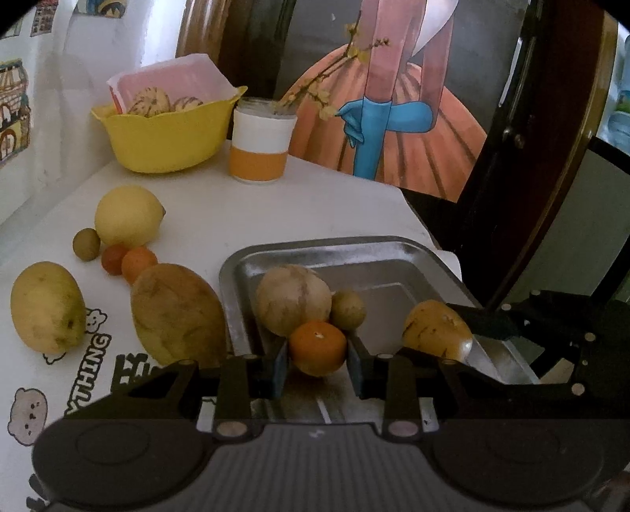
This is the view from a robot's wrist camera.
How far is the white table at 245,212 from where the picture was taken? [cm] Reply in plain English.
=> Looking through the camera, the white table at 245,212 is about 30 centimetres away.
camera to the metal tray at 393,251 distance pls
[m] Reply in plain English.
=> From where the picture was taken, the metal tray at 393,251 is about 0.28 metres away.
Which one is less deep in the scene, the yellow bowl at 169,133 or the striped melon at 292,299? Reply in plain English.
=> Comparing the yellow bowl at 169,133 and the striped melon at 292,299, the smaller distance from the camera belongs to the striped melon.
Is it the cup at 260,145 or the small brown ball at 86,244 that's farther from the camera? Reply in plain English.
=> Depth comparison of the cup at 260,145 and the small brown ball at 86,244: the farther is the cup.
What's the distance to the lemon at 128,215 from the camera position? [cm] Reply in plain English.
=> The lemon at 128,215 appears at a camera distance of 19 centimetres.
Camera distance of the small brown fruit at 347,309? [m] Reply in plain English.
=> From where the picture was taken, the small brown fruit at 347,309 is about 0.19 metres away.
